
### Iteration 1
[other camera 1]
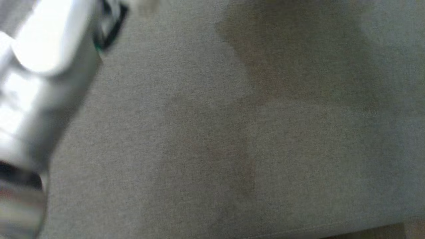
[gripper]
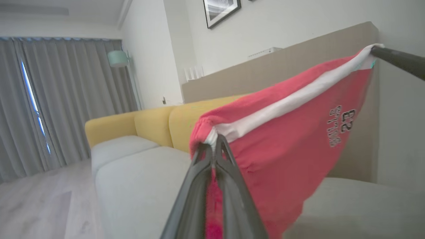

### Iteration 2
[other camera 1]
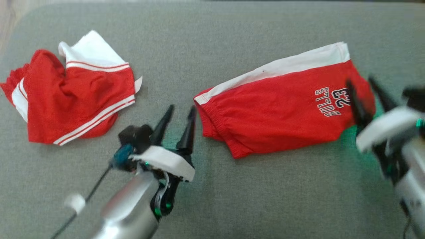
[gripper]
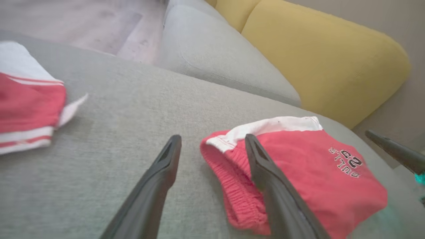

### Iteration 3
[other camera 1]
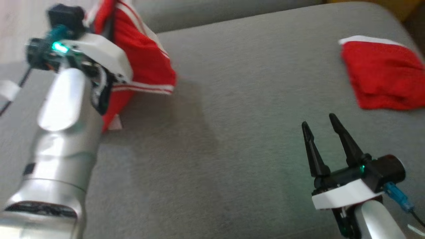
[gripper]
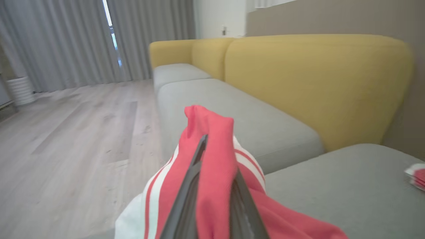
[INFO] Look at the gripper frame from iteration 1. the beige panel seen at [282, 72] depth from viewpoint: 0.89 m
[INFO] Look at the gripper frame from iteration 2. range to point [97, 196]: 0.11 m
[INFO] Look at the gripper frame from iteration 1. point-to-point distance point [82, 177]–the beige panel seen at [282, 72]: 2.42 m
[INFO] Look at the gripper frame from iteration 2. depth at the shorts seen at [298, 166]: 0.19 m
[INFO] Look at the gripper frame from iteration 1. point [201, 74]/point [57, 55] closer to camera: point [201, 74]
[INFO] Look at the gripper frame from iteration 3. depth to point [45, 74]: 2.61 m
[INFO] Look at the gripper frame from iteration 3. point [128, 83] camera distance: 2.89 m
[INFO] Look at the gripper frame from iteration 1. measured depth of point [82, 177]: 1.94 m
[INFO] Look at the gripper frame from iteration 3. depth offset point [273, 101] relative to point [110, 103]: -1.12 m
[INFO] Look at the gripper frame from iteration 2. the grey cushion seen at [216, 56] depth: 0.55 m
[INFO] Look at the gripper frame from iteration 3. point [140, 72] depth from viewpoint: 3.15 m
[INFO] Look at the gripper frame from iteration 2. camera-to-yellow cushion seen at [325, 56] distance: 0.68 m
